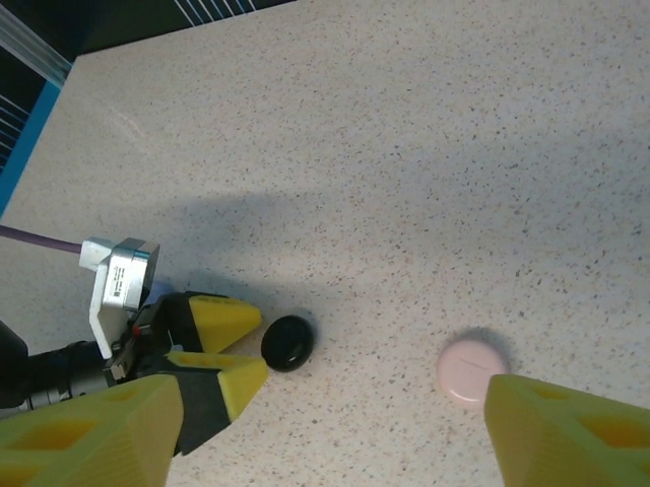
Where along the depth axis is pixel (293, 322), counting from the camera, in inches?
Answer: Approximately 13 in
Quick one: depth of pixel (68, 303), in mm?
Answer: Approximately 475 mm
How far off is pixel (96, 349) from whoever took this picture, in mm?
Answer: Approximately 270 mm
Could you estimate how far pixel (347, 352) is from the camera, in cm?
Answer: Approximately 33 cm
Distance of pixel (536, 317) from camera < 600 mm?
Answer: Yes
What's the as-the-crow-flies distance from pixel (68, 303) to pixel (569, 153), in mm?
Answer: Approximately 553 mm
